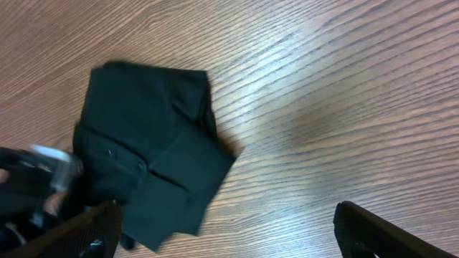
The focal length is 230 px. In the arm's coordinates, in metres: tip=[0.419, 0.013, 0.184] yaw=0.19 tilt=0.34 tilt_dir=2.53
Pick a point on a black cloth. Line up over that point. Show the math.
Black cloth: at (156, 161)
Spot straight below the gripper: (266, 128)
Offset right in the picture ≈ -0.135 m
Offset up in the picture ≈ -0.045 m
Picture right, in the arm's axes = (cos(yaw), sin(yaw)) = (cos(0.19), sin(0.19)) = (0.982, 0.189)
Picture up, in the arm's axes = (-sin(yaw), cos(yaw)) = (-0.189, 0.982)
Move = offset right · picture right + offset up · picture up = -0.135 · (0.982, 0.189) + (-0.045) · (-0.189, 0.982) = (-0.124, -0.070) m
Goal = tip + move = (0.419, 0.013) + (-0.124, -0.070) = (0.295, -0.057) m
Distance to move = √((-0.124)² + (-0.070)²) = 0.142 m
Already lined up (within 0.02 m)? 0.142 ≥ 0.02, so no
